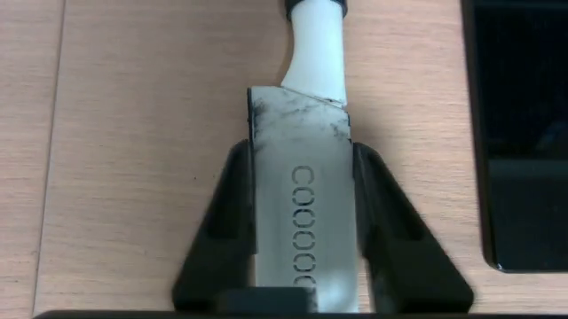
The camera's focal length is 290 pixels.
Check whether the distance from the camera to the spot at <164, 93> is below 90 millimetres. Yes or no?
No.
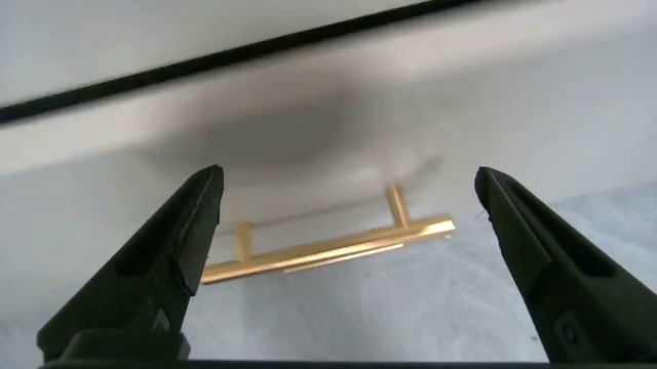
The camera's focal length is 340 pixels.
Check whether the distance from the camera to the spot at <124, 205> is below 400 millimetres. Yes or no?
Yes.
